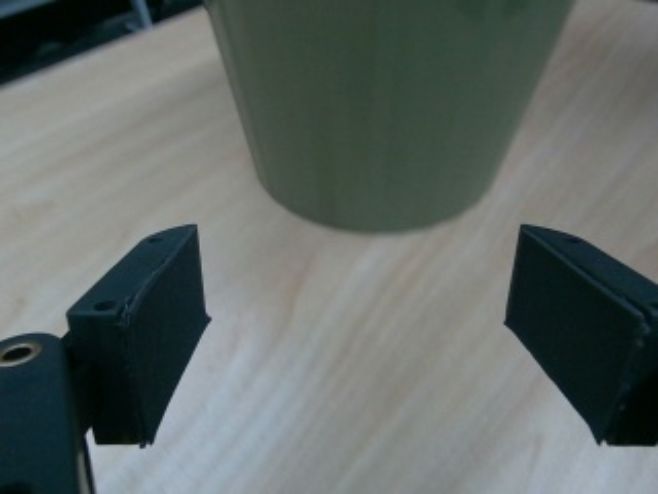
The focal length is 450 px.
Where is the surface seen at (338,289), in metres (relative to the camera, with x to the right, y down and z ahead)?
(0.005, 0.022, 0.229)

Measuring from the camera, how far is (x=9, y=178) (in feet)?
0.970

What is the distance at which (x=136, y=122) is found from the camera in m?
0.337

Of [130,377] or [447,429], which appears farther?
[447,429]

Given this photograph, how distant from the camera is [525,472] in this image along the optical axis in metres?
0.171

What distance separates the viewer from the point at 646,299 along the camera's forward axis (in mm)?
70

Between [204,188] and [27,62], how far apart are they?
2.022 m

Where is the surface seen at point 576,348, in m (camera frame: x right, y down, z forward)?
(0.045, 0.018, 0.081)

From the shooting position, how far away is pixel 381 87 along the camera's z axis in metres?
0.183

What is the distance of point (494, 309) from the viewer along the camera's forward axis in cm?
21.9

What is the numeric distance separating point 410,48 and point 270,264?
0.418 feet

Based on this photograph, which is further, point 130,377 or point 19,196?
point 19,196

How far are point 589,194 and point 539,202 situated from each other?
0.107 ft

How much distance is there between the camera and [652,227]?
25.3 cm

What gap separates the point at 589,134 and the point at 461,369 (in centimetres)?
21.2

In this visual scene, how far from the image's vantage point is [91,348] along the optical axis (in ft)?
0.219

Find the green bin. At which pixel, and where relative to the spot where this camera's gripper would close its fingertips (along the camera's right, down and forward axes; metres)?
(389, 103), offset (0.018, -0.067, 0.076)
